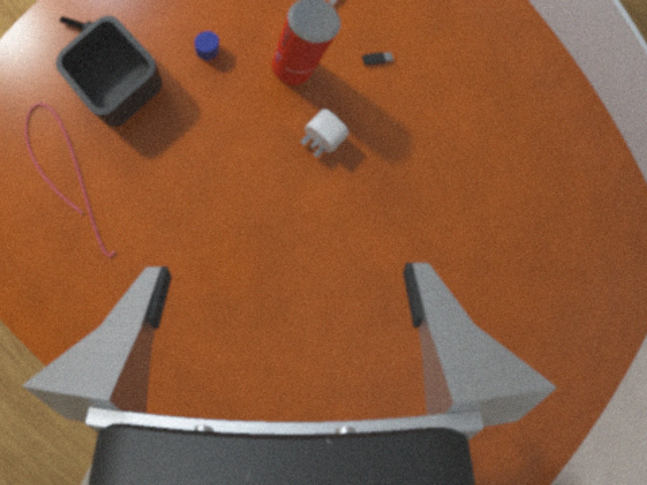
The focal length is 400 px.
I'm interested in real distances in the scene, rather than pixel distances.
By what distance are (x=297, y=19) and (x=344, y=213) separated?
24.3cm

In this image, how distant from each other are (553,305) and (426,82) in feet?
1.37

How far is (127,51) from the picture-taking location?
1.371 feet

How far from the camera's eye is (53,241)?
41.0cm

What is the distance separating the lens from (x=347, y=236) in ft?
1.64

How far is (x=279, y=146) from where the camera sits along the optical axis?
1.556 ft

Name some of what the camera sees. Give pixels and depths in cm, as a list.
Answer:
- can (305,39): 34.6 cm
- cylinder (206,45): 42.1 cm
- plug (376,58): 49.3 cm
- bolt (74,23): 38.7 cm
- charger (325,132): 44.9 cm
- bin (109,70): 41.4 cm

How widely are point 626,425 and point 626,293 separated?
0.28 metres

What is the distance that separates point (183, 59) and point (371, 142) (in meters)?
0.26

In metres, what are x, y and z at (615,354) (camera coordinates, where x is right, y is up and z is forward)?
(0.612, -0.234, 0.657)

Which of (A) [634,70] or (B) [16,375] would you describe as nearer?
(A) [634,70]

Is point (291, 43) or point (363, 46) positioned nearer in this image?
point (291, 43)

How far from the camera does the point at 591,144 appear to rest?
0.61m

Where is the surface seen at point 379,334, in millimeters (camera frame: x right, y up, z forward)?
(75, -122, 517)

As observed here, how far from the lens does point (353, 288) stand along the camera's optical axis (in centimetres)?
50.5

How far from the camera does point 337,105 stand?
1.608 feet

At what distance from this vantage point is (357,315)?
508 mm

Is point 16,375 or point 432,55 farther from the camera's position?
point 16,375
